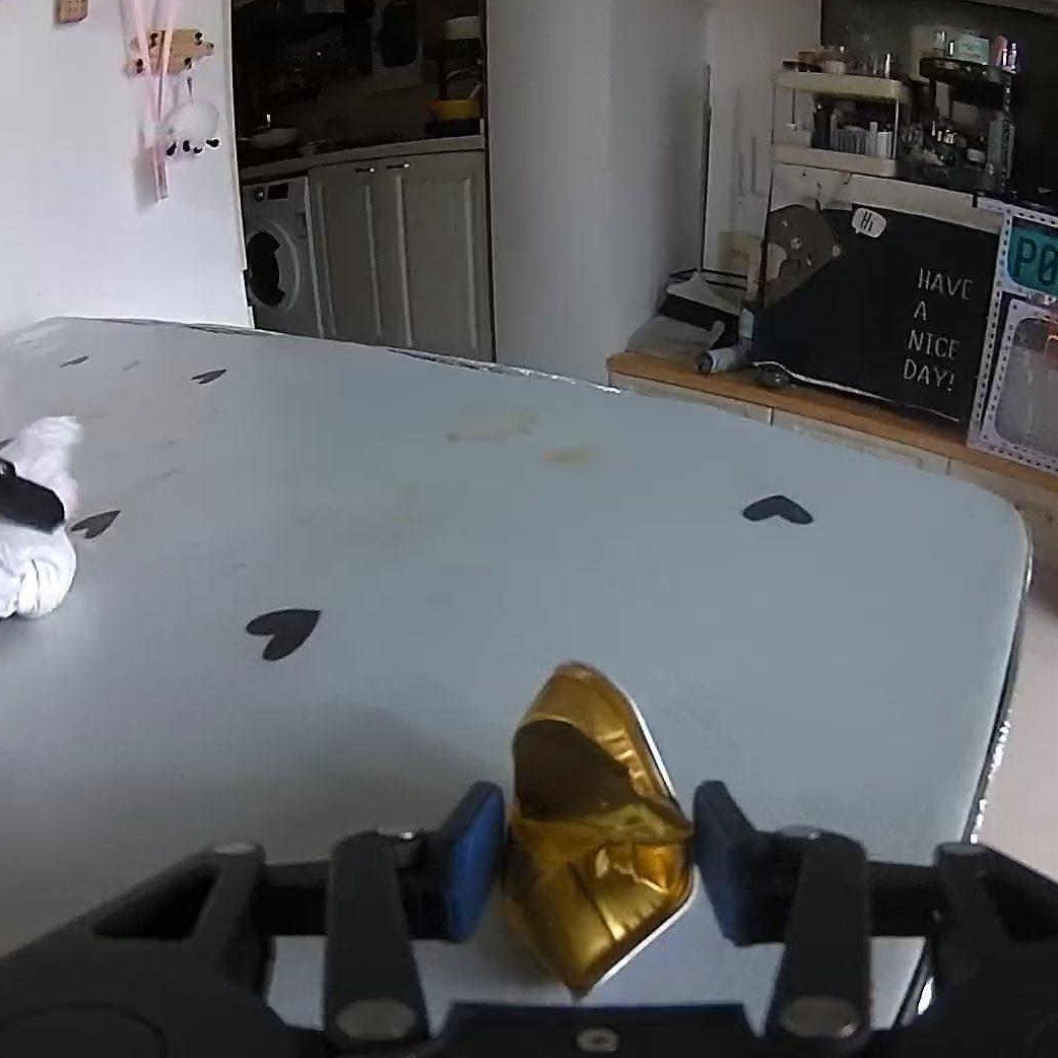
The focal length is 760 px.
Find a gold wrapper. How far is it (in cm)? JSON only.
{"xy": [596, 865], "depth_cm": 11.7}
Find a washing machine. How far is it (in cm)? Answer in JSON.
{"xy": [280, 264], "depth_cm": 252.6}
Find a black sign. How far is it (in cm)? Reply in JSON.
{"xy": [878, 301], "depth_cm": 163.3}
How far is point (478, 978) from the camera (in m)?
0.118
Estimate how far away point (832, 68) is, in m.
1.420
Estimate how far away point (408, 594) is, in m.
0.246
